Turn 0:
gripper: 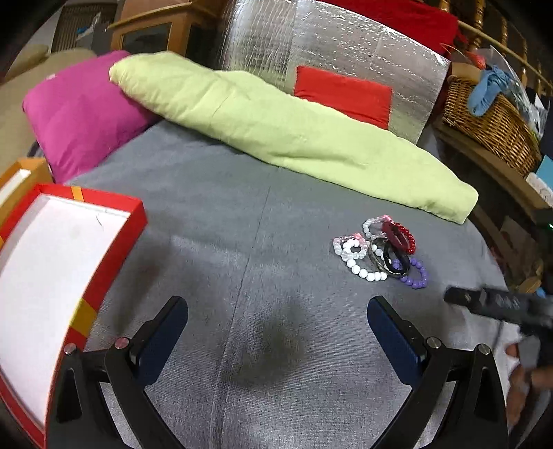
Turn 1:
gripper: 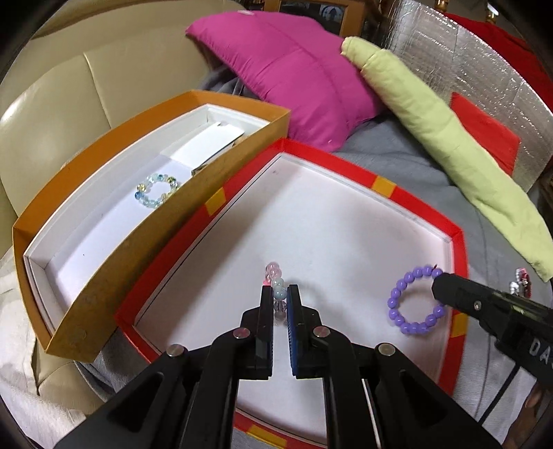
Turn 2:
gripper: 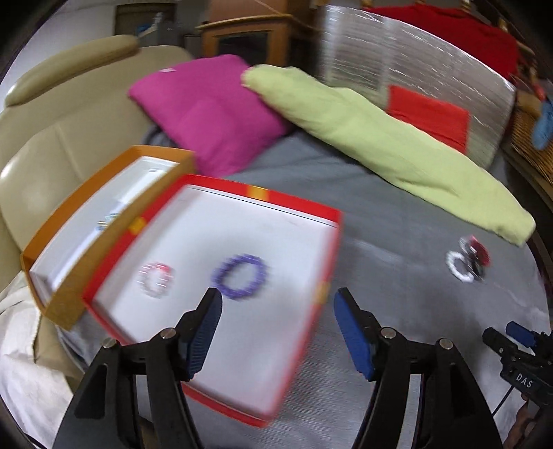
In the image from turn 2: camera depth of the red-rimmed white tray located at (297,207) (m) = 0.301
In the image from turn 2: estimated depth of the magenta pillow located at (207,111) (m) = 0.362
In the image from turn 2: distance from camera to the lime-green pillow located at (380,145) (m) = 0.372
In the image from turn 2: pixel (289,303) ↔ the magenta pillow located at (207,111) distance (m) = 0.390
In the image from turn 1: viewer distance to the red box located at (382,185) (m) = 0.224
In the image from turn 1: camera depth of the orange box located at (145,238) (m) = 0.135
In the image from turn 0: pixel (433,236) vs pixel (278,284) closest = pixel (278,284)
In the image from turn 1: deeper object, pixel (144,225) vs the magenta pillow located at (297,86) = magenta pillow located at (297,86)
